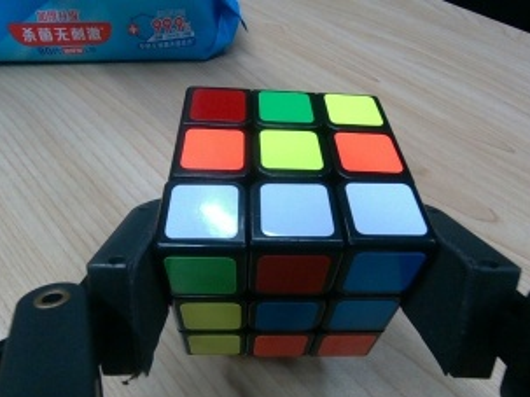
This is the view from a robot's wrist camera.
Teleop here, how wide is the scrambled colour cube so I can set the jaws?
~5.2 centimeters
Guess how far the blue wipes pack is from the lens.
~23.6 centimeters
